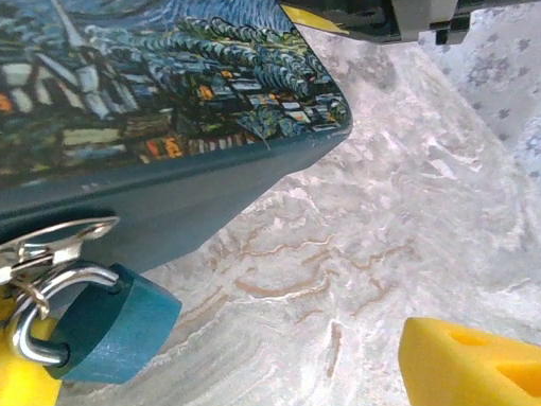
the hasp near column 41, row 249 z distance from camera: 0.056 metres.
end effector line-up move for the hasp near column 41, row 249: Left 0.026 metres, then up 0.040 metres.
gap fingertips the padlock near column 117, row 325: 0.027 metres.
